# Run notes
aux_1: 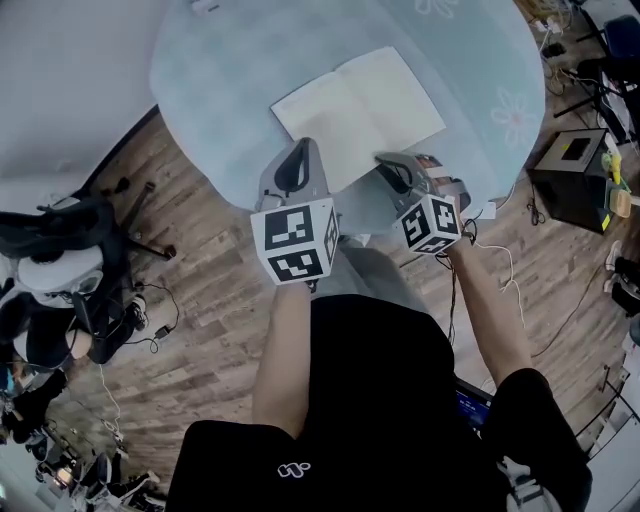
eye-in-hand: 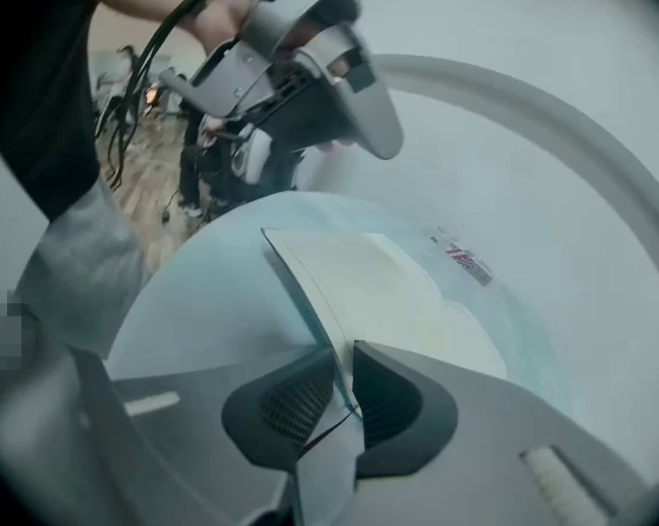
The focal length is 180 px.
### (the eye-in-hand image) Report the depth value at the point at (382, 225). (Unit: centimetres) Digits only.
43.2

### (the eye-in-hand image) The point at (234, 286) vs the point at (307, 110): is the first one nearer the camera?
no

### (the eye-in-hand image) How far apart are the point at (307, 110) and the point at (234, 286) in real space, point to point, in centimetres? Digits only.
15.5

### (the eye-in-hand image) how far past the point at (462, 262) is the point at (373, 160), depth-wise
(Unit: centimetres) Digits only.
58.4

